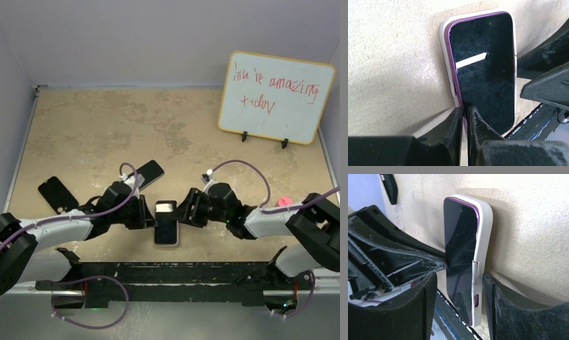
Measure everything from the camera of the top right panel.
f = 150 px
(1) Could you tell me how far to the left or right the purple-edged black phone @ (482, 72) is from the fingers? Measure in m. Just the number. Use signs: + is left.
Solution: -0.016
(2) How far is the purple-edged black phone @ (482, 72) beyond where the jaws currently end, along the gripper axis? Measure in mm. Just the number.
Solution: 23
